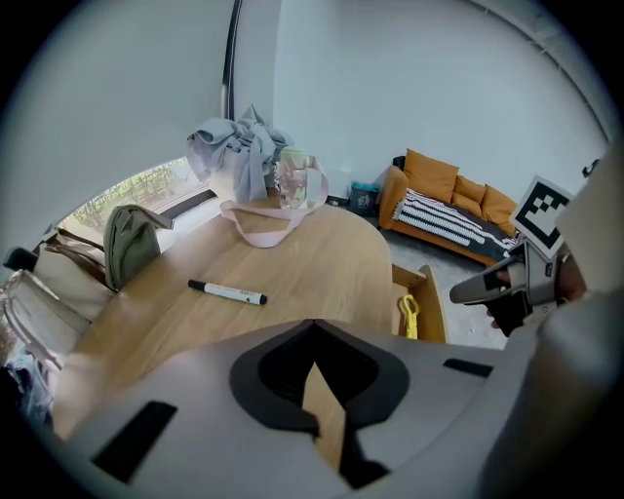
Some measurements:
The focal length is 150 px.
Input: Between the black-and-white marker near <226, 291> and pixel <279, 271>, which is nearer the lens?
Output: the black-and-white marker near <226, 291>
Input: Work out how far pixel <315, 114> is from the camera's viewpoint. Report lengths in centimetres. Roughly is fine.
Output: 116 centimeters
Input: I want the depth gap: how far behind pixel <395, 330> is pixel <414, 171>, in centimetres? Roughly is fine.
Output: 75 centimeters
Input: Quick sanity check: pixel <183, 184> more than 100 centimeters out from the camera?
Output: no
